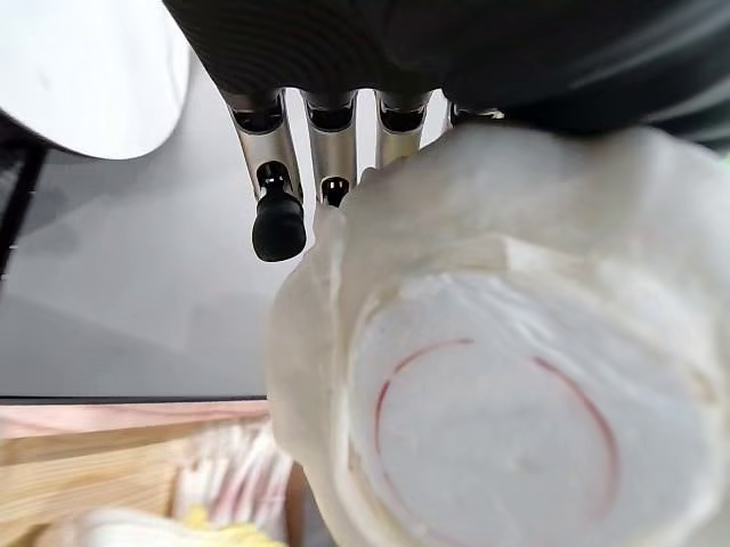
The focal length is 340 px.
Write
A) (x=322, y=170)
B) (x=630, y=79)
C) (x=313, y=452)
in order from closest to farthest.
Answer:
(x=630, y=79) → (x=313, y=452) → (x=322, y=170)

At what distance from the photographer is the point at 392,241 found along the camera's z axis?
71 millimetres

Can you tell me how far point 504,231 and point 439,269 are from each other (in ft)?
0.05

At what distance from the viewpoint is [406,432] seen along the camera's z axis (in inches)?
2.57

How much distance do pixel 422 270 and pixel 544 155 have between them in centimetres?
3.3

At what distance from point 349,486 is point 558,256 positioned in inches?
2.56

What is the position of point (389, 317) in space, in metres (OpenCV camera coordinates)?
(0.003, 0.006, 0.064)

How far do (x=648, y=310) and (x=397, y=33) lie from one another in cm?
6.0

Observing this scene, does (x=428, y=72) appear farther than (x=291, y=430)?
No

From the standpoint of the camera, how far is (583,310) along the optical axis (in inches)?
2.25

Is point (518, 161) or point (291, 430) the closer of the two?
point (518, 161)

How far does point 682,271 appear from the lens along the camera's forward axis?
5.6cm

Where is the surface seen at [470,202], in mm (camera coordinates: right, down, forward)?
(18, -16, 66)

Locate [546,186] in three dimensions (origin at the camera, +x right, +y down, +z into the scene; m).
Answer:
(0.033, -0.018, 0.065)

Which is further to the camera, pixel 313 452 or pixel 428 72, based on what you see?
pixel 313 452

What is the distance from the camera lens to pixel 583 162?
0.212ft

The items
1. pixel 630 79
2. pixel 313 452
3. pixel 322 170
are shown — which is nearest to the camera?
pixel 630 79

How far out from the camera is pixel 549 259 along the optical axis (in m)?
0.06

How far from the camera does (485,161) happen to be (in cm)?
6.7

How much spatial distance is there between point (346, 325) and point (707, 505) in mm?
68

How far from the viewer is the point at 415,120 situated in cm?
12.3

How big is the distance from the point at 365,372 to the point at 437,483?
2.4 cm

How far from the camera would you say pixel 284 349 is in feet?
0.29
